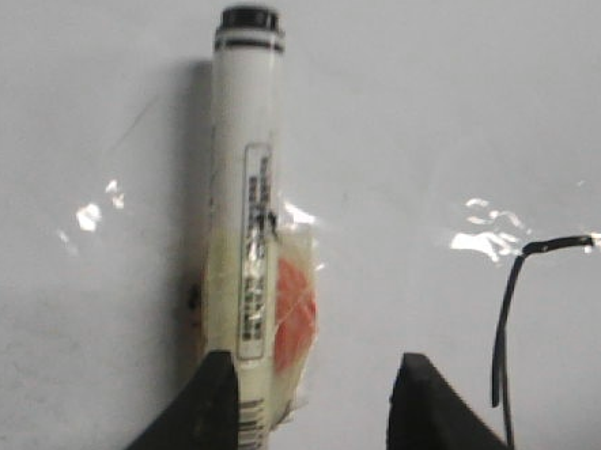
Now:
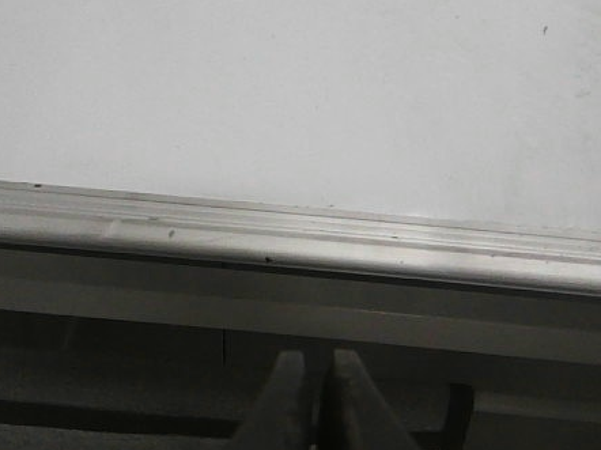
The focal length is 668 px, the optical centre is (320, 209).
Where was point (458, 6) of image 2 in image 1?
out of view
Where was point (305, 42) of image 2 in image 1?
out of view
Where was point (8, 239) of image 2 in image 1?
out of view
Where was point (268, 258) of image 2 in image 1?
out of view
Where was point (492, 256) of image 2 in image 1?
out of view
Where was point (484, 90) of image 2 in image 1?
out of view
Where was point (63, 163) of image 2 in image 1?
out of view
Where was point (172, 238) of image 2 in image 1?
out of view
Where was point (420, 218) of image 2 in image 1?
out of view
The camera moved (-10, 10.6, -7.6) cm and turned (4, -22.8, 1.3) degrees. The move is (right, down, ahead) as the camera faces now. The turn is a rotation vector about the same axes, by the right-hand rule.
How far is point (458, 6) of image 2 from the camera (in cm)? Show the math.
Same point in image 1: out of view, so can't triangulate
Estimated depth: about 22.6 cm
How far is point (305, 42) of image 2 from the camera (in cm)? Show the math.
Same point in image 1: out of view, so can't triangulate
Estimated depth: about 22.8 cm
